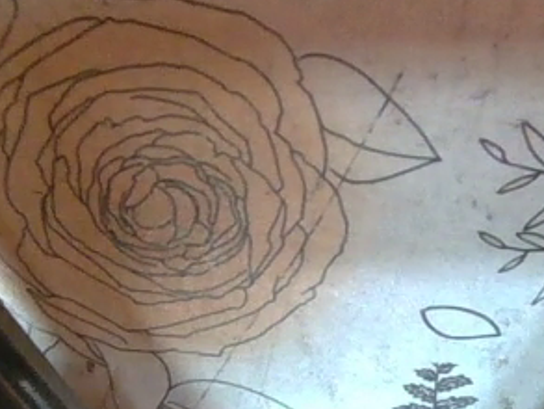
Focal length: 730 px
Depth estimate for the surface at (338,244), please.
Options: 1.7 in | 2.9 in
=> 2.9 in
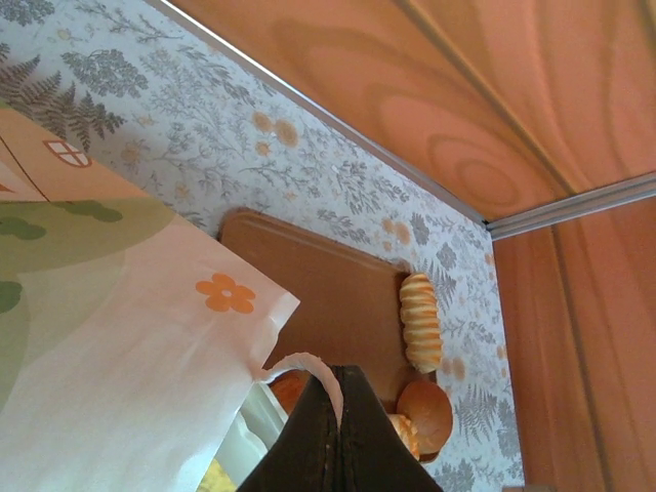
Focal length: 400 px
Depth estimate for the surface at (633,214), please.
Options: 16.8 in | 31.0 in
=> 31.0 in
